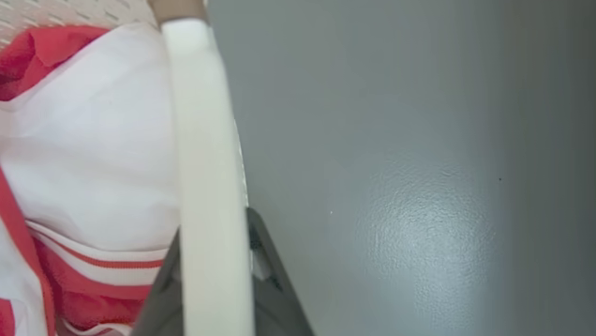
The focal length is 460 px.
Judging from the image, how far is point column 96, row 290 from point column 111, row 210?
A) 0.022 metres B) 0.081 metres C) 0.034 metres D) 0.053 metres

C

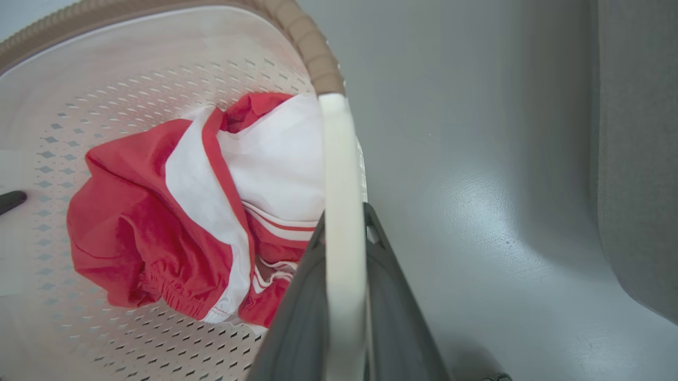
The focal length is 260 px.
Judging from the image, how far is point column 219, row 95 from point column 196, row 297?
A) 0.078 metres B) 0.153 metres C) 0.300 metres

B

